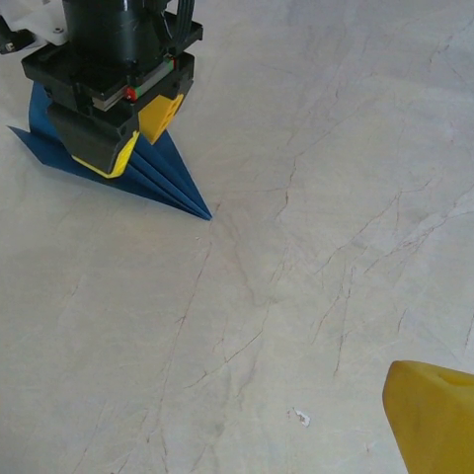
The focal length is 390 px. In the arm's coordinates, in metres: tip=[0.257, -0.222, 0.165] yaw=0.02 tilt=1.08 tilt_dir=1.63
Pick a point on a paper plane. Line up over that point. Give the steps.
Paper plane: at (167, 184)
Where the gripper would land: (207, 457)
Error right in the image ≈ -0.023 m
Error up in the image ≈ 0.188 m
Image right, in the arm's axes = (cos(yaw), sin(yaw)) = (cos(0.02), sin(0.02)) = (1.000, 0.020)
Image up, in the arm's axes = (-sin(yaw), cos(yaw)) = (-0.020, 1.000)
Move = error right * image right + error up * image up = -0.023 * (1.000, 0.020) + 0.188 * (-0.020, 1.000) = (-0.027, 0.188) m
Target = tip + move = (0.257, -0.222) + (-0.027, 0.188) = (0.230, -0.034) m
Length of the move = sqrt((-0.027)^2 + 0.188^2) = 0.190 m
Lined up before the move (within 0.02 m)? 0.190 >= 0.02, so no
